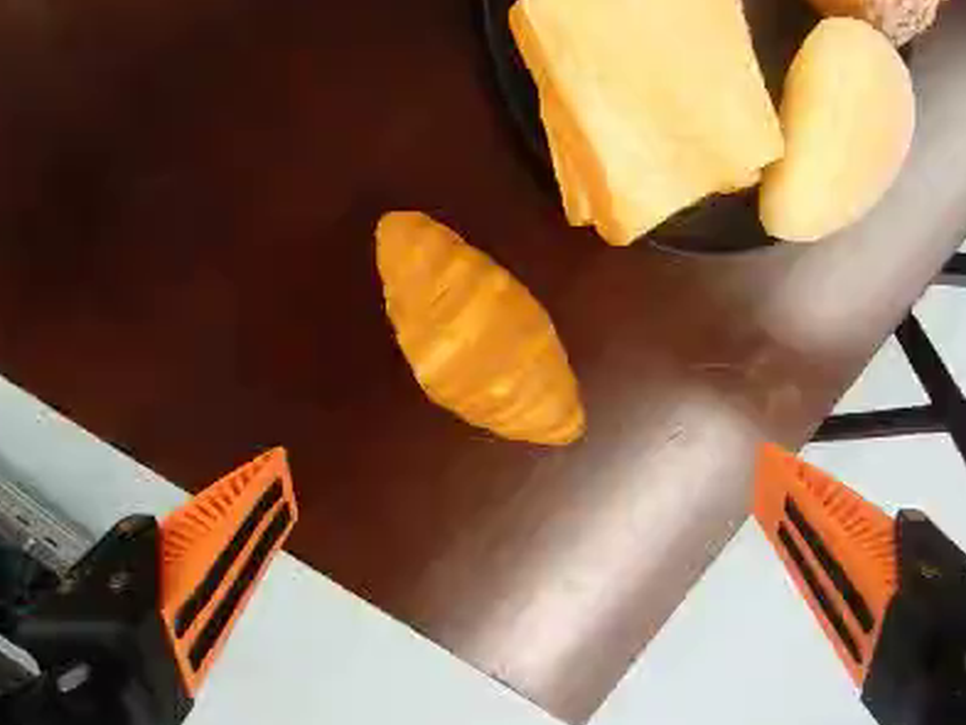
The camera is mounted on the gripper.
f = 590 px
From the image, estimate how long the pale round roll seen at (849, 84) really is. Answer in a sentence.
A ruler laid along the pale round roll seen at (849, 84) would read about 108 millimetres.
Let's figure out how wide the pale round roll seen at (849, 84) is. Answer in a sentence.
The true width of the pale round roll seen at (849, 84) is 64 millimetres.
Depth estimate for the pale round roll seen at (849, 84), please. Answer in a sentence.
The pale round roll seen at (849, 84) sits 289 millimetres from the camera.
